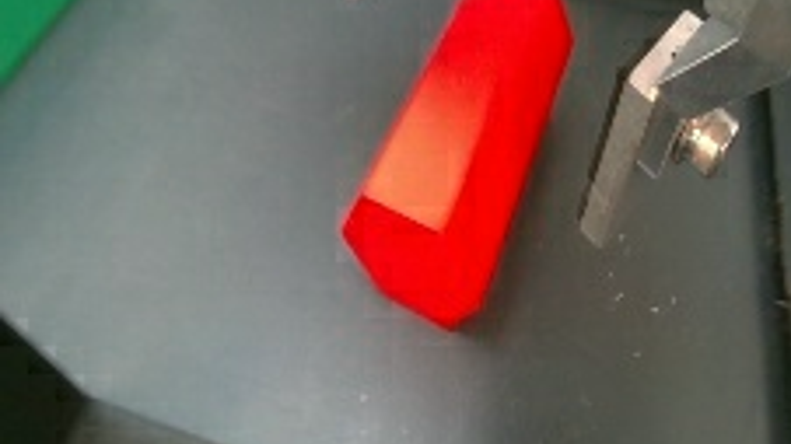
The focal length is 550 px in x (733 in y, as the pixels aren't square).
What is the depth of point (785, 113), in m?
0.212
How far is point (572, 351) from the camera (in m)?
0.185
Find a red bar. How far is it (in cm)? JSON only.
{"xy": [435, 211], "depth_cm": 16.0}
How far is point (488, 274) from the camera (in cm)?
17.4
